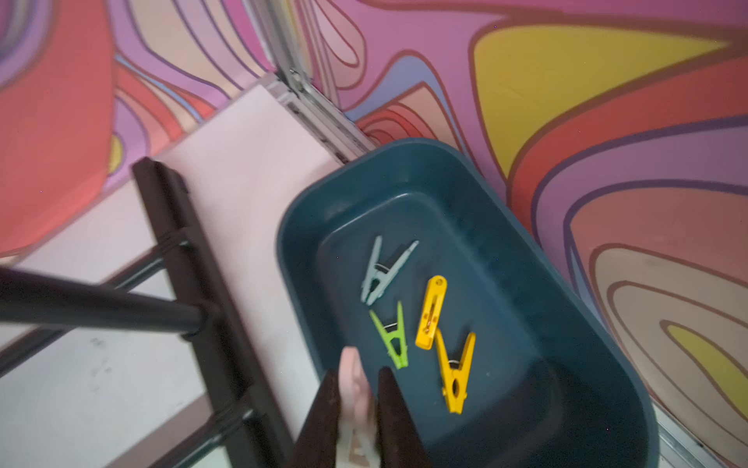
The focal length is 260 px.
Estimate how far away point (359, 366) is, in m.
0.083
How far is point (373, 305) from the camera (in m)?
0.234
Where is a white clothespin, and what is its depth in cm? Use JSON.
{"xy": [380, 273], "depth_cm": 23.4}
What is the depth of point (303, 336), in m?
0.176
